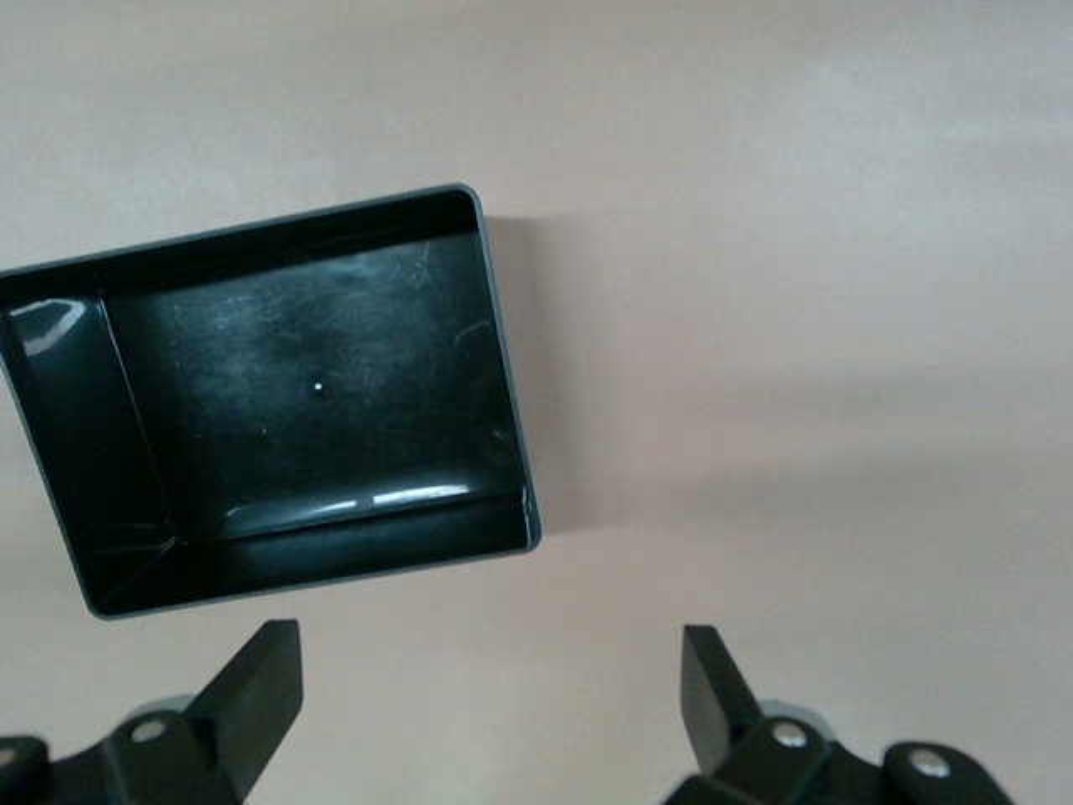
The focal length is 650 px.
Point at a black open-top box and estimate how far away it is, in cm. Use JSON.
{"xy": [265, 406], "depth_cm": 51.1}
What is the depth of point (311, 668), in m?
0.56
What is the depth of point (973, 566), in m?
0.54
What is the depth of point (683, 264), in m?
0.49
